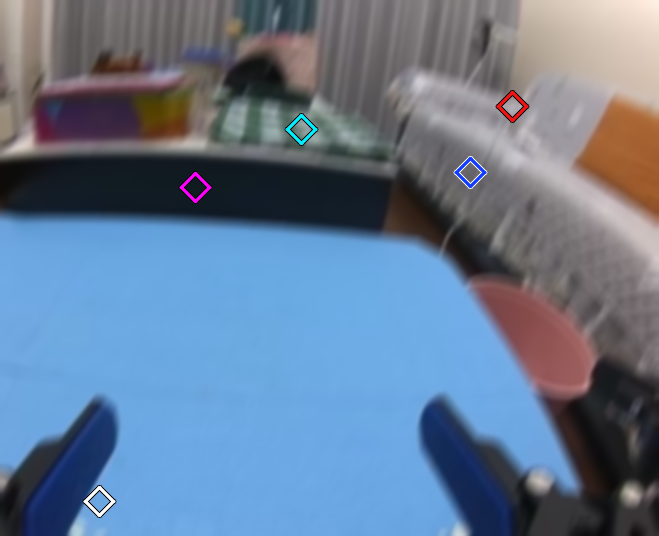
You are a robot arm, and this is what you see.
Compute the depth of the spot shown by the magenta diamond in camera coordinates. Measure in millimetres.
About 465 mm.
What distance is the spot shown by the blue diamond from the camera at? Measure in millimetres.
About 1193 mm from the camera.
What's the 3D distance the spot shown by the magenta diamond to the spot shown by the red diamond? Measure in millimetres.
About 1959 mm apart.
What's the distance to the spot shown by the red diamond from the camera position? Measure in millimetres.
Roughly 1799 mm from the viewpoint.
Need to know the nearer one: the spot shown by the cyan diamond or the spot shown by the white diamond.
Pretty sure it's the spot shown by the white diamond.
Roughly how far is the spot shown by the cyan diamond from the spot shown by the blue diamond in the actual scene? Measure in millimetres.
Looks like 799 mm.
